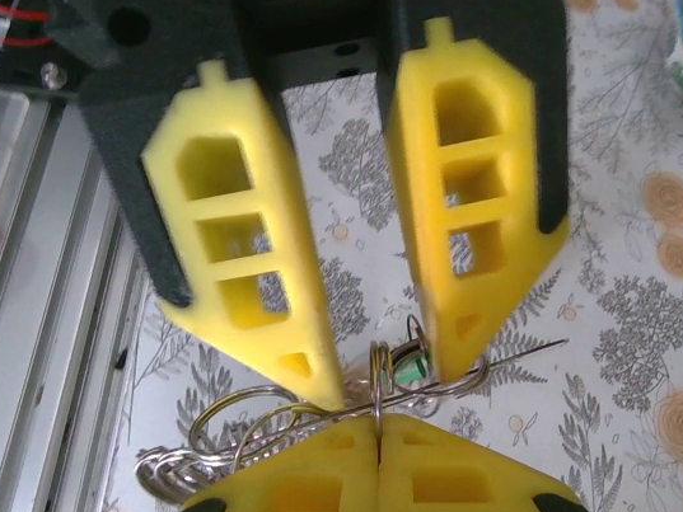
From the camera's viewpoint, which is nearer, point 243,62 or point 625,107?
point 243,62

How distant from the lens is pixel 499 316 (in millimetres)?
90

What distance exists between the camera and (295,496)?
0.240ft

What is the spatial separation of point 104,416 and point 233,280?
211mm

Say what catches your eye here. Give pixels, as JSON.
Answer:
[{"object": "silver wire keyring", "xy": [177, 466]}]

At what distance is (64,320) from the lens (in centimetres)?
26.4

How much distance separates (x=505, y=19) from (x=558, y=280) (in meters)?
0.25

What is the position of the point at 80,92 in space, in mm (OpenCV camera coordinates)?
(-39, -25, 77)

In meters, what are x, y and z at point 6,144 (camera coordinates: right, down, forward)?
(-0.190, -0.064, 0.291)

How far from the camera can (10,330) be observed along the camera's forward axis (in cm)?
26.0

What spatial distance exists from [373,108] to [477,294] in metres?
0.26

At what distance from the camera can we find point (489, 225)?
88mm

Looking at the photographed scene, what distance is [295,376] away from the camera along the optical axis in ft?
0.30

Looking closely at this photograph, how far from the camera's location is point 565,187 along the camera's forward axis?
0.08 m

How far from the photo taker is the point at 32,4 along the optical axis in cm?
31.0

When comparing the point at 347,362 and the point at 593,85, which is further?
the point at 593,85

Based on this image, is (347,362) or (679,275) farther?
(679,275)

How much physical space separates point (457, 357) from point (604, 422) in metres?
0.23
